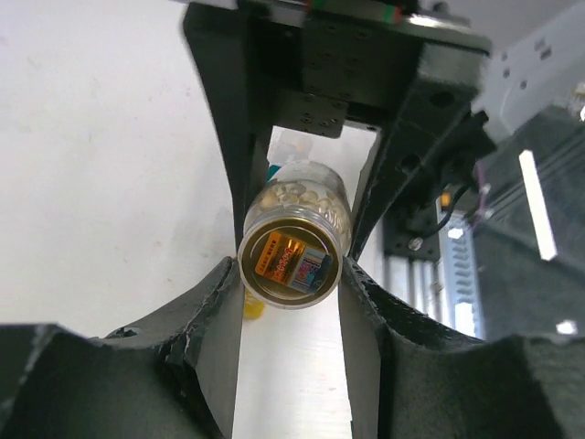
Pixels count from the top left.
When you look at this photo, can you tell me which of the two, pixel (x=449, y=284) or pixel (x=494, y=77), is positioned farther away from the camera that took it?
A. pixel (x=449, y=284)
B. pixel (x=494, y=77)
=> A.
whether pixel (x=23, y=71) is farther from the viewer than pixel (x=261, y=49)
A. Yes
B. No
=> A.
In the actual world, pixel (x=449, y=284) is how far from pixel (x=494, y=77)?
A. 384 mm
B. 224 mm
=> B.
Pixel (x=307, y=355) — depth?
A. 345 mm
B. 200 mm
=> A.
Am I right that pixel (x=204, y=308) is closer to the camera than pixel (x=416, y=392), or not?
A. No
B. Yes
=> A.
